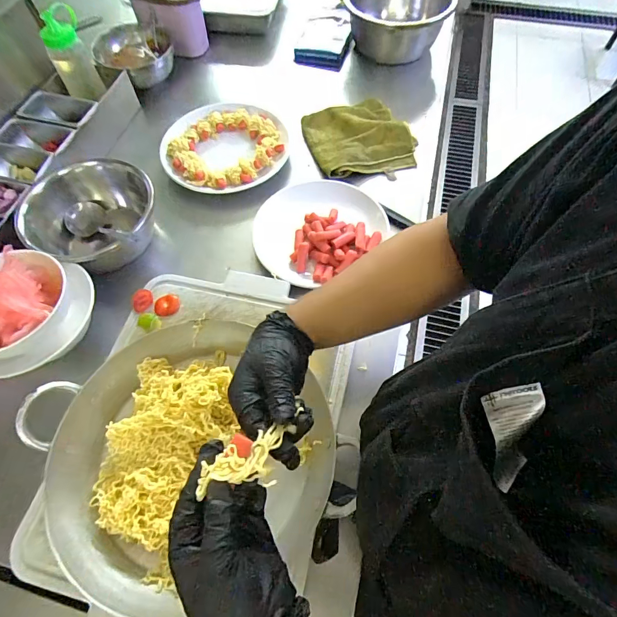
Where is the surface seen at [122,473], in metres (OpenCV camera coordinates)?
(-0.222, 0.196, 0.453)

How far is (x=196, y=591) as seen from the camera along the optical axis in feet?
0.855

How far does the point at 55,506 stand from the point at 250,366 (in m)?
0.289

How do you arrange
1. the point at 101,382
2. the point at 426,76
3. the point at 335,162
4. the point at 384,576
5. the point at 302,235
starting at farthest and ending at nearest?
the point at 426,76 > the point at 335,162 > the point at 302,235 > the point at 101,382 > the point at 384,576

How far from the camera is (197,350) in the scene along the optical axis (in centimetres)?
54.2

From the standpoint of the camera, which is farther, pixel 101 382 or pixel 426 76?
pixel 426 76

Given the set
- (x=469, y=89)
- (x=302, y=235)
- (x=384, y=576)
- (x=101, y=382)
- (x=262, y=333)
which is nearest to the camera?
(x=384, y=576)

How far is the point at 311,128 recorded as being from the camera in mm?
802

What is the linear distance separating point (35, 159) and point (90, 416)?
1.926 ft

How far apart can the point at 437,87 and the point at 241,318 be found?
88.6 centimetres

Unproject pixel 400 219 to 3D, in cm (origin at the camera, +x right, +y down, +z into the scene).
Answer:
(16.7, -16.1, 69.3)

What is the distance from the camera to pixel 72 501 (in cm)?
43.5

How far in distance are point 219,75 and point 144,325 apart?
83.5cm

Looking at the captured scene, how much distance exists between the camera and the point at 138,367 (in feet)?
1.705

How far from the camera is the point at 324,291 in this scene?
40.8 cm

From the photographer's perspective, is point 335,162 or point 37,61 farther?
point 37,61

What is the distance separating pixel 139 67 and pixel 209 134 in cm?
31.4

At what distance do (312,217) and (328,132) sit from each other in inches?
9.78

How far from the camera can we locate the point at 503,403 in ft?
0.704

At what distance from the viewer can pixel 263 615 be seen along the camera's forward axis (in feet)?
0.850

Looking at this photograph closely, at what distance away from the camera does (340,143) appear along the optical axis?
2.609 feet

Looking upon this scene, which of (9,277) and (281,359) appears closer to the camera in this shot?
(281,359)

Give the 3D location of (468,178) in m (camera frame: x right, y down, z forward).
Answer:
(1.093, -0.888, 2.618)
